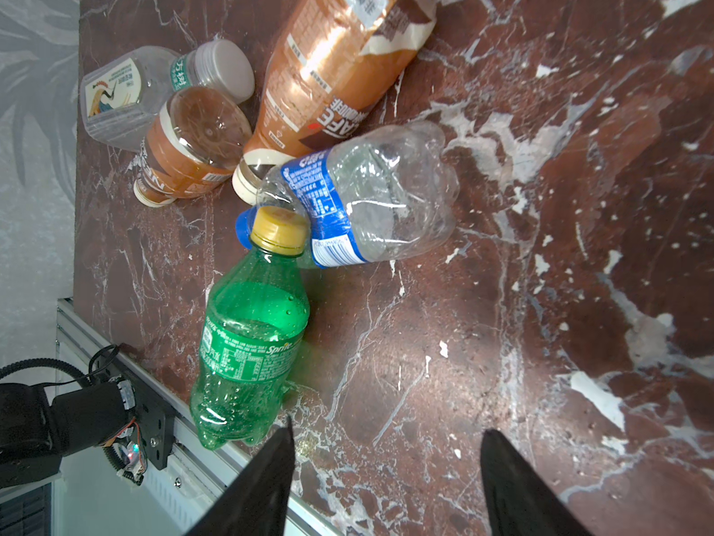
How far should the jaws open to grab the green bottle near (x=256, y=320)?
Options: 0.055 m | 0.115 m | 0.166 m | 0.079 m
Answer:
0.055 m
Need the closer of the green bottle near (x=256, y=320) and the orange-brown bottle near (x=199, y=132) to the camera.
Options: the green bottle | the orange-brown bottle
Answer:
the green bottle
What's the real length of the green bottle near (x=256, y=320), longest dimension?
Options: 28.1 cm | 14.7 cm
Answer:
14.7 cm
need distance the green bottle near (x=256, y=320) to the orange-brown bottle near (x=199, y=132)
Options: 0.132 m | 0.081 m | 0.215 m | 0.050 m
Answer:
0.132 m
